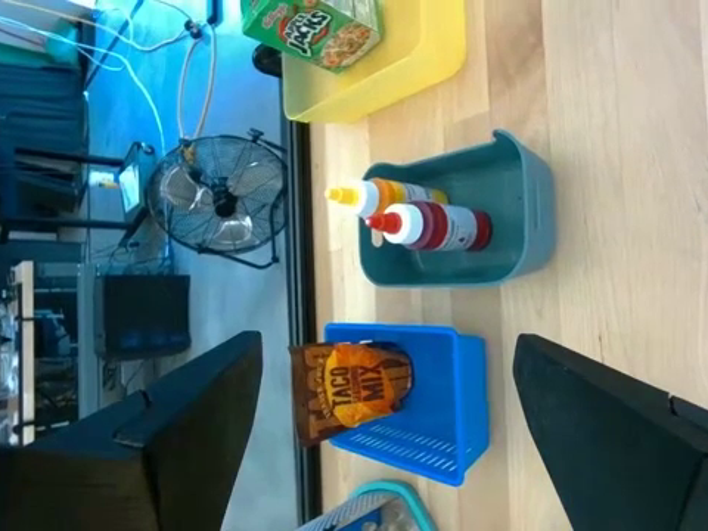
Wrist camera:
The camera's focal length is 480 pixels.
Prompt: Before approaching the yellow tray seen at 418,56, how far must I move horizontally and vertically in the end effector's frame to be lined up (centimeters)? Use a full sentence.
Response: The alignment correction needed for the yellow tray seen at 418,56 in gripper coordinates is 4.8 centimeters to the right and 8.5 centimeters up.

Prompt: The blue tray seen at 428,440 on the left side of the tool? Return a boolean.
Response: False

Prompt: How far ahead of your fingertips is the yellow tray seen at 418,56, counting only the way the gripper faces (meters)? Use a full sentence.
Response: The fingertips would draw even with the yellow tray seen at 418,56 after a forward move of 0.310 meters.

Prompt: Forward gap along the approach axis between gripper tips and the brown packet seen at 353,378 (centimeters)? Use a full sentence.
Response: The fingertips would draw even with the brown packet seen at 353,378 after a forward move of 25.6 centimeters.

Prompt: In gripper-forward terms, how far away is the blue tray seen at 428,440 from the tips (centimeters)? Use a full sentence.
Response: The approach-axis offset between the TCP and the blue tray seen at 428,440 is 24.2 centimeters.

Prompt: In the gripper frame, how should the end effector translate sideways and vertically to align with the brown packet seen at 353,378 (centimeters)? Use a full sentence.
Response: The in-plane displacement from the gripper axis to the brown packet seen at 353,378 amounts to 0.2 centimeters to the left and 17.1 centimeters down.

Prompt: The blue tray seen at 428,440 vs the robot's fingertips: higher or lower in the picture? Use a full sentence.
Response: In the picture, the blue tray seen at 428,440 appears lower than the robot's fingertips.

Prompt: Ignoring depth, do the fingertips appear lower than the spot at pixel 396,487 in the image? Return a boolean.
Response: False.

